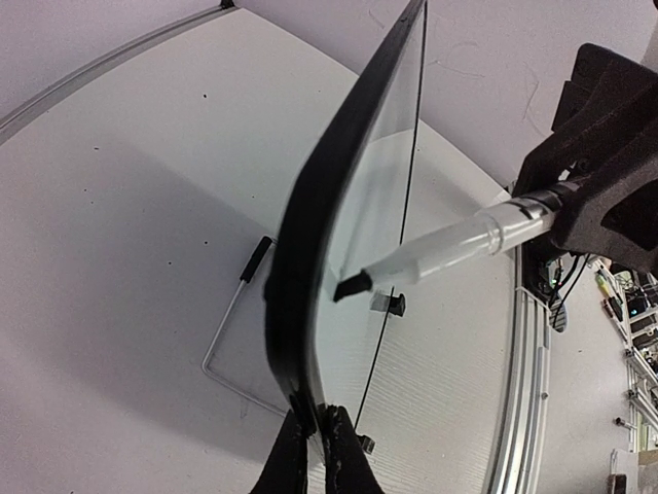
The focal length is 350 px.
Input: Is the marker to the gripper's left or to its right?
Output: right
Input: Tell me how far into the scene the marker sits, measured from the camera. [cm] Round it. Digits only.
Output: 6
